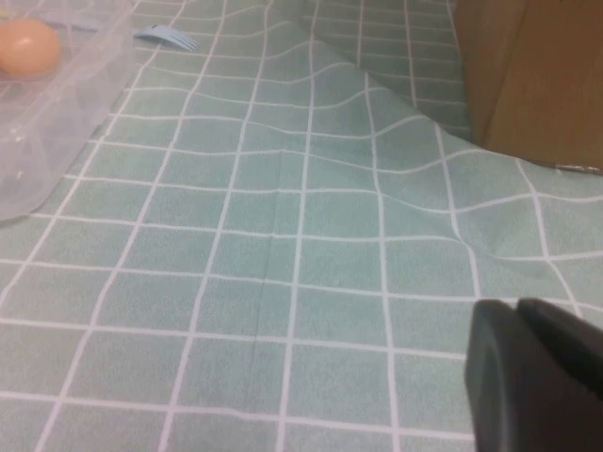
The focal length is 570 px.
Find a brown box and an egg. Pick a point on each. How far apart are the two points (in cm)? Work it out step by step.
Brown box: pixel (530, 52), depth ~ 33.1 cm
Egg: pixel (30, 44), depth ~ 41.3 cm
Offset in the image plane ~ 32.7 cm
Depth offset = 41.3 - 33.1 = 8.2 cm
Distance = sqrt(offset in the image plane**2 + depth offset**2) = sqrt(32.7**2 + 8.2**2) = 33.7 cm
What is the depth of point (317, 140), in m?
0.397
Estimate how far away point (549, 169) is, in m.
0.372
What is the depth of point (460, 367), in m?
0.259
